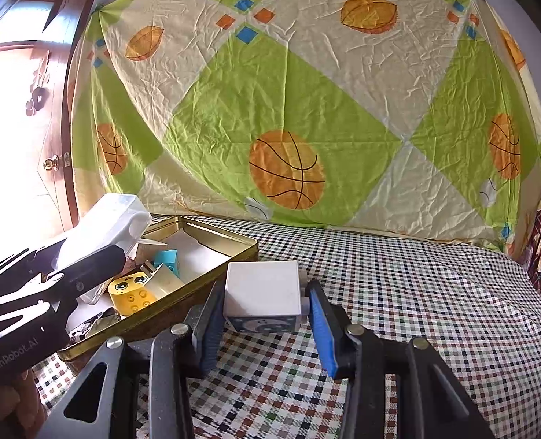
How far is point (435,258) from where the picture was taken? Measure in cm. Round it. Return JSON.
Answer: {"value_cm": 35}
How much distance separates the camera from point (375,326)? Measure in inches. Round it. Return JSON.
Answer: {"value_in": 8}
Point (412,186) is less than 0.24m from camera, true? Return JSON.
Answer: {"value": false}
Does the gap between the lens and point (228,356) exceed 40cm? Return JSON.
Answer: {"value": false}
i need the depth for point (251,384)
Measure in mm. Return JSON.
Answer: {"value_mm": 151}
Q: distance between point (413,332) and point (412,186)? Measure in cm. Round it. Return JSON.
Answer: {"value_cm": 30}
